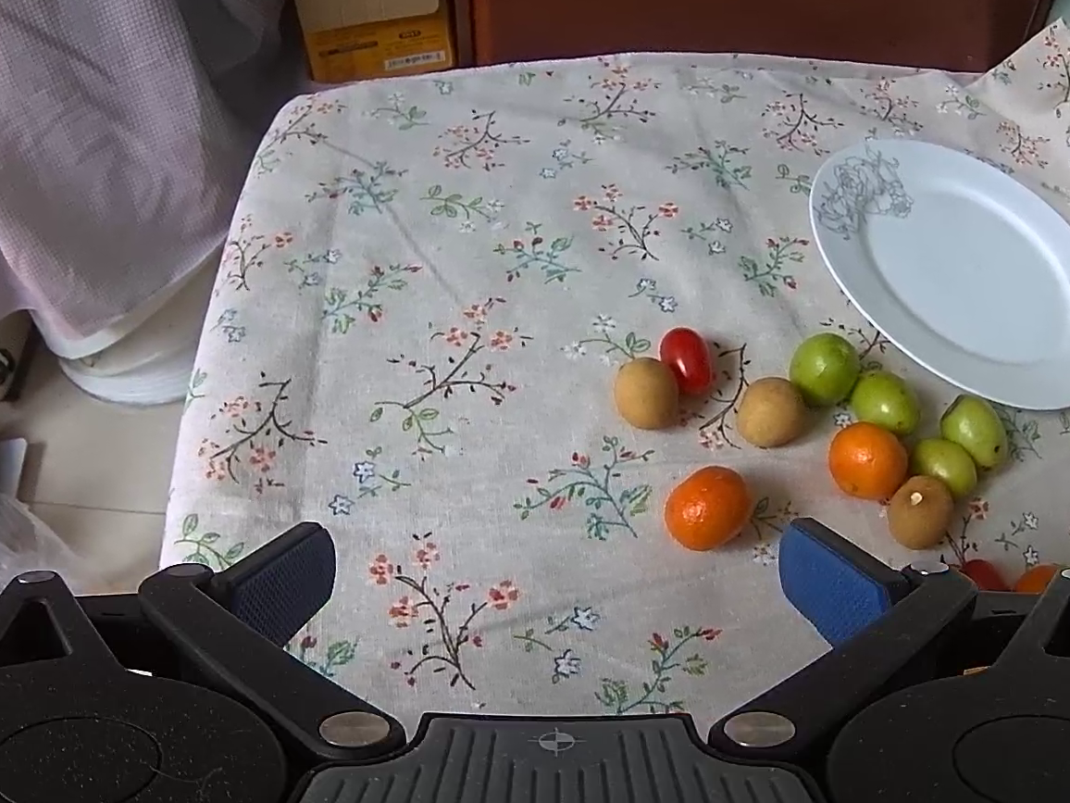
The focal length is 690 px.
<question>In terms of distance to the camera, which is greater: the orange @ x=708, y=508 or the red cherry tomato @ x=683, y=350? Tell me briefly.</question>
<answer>The red cherry tomato, it's more distant.</answer>
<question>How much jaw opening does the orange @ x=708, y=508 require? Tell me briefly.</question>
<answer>1.3 inches or so.</answer>
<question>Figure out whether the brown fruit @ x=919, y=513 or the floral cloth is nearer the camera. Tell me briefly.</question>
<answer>The brown fruit is nearer.</answer>
